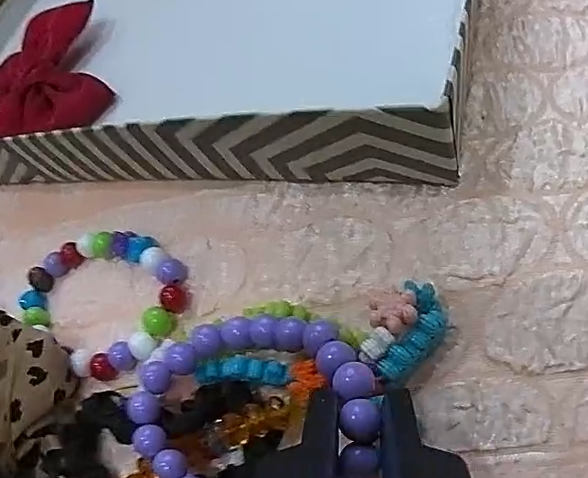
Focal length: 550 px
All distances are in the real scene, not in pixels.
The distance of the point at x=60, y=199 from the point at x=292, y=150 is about 5 inches.
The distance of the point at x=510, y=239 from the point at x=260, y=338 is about 3 inches.
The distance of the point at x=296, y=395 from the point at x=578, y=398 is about 3 inches.
